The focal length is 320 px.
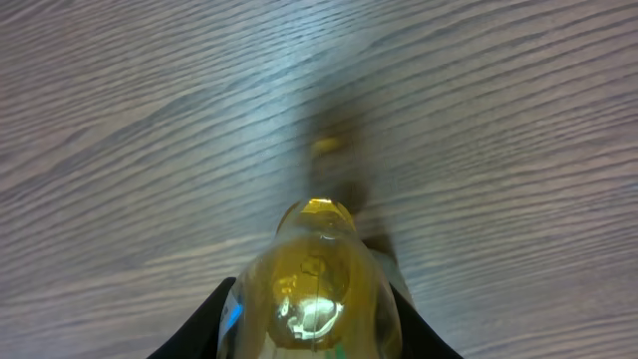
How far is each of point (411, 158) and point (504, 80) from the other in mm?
85

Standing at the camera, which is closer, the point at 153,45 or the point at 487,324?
the point at 153,45

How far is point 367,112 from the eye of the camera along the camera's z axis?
237 mm

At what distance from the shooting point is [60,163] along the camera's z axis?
253 millimetres

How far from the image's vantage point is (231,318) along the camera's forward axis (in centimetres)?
7.7

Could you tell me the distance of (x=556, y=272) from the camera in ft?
0.89

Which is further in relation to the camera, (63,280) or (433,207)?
(63,280)

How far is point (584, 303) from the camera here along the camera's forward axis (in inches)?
10.97

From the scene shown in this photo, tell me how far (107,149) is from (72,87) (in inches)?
1.95

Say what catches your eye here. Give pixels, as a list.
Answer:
- bottle [318, 284]

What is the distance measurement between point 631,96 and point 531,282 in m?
0.16

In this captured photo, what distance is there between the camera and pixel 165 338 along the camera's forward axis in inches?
11.82

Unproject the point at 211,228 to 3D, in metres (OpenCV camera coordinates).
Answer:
(-0.086, 0.042, 0.267)

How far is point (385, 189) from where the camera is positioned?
254 millimetres

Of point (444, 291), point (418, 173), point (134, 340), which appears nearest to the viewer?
point (418, 173)

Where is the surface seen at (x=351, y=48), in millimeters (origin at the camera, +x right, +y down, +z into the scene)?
(25, -90, 225)

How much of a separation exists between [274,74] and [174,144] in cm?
9.3

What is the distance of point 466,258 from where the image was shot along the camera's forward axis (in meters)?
0.27
